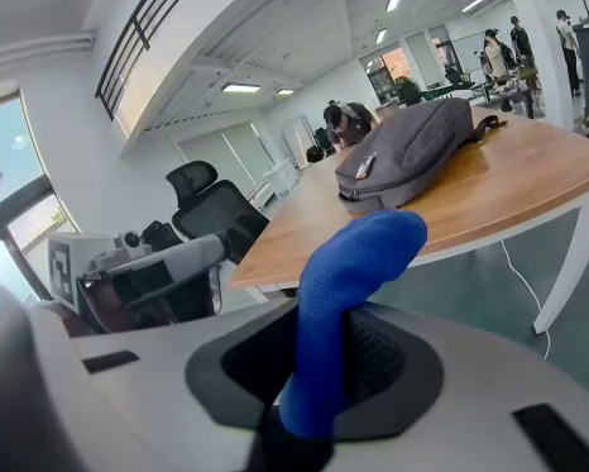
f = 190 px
the spot at 161,110 camera range: 262 cm.
nearer to lens (the spot at 151,199 / the spot at 212,132): The spot at 151,199.
direct distance the spot at 181,136–the spot at 456,163: 486 cm.
